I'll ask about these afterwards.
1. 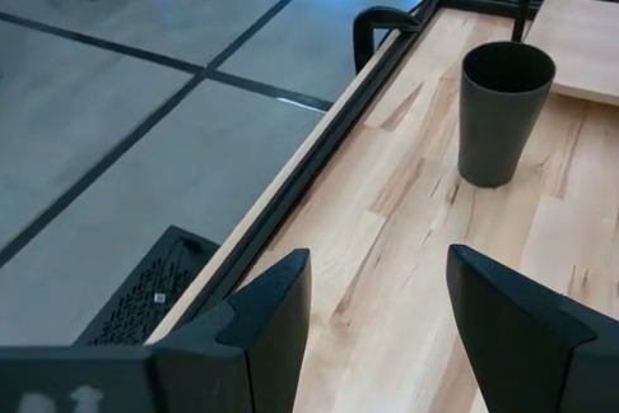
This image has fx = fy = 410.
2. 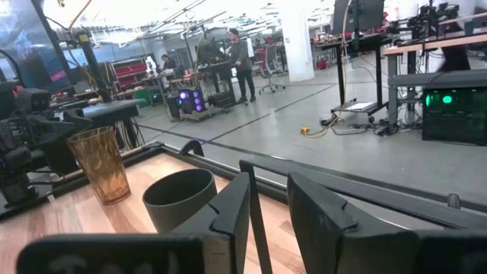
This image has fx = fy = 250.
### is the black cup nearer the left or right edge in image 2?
Left.

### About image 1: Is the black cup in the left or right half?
Right.

